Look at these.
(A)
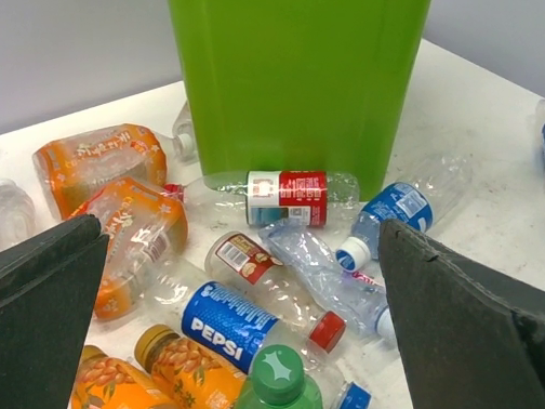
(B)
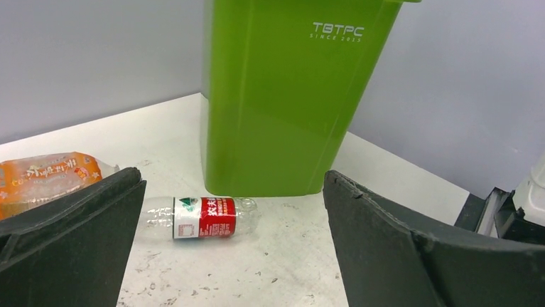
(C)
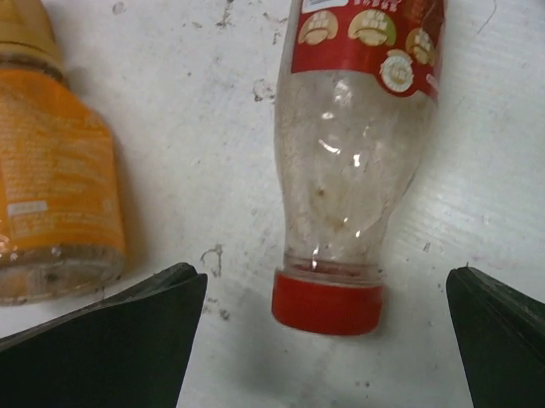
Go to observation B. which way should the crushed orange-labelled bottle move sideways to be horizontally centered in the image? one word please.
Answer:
right
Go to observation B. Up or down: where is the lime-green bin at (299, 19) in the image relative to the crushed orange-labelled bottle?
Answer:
up
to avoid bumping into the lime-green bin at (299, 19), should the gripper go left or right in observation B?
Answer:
left
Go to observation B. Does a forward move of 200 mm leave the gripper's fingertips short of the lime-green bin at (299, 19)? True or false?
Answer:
True.
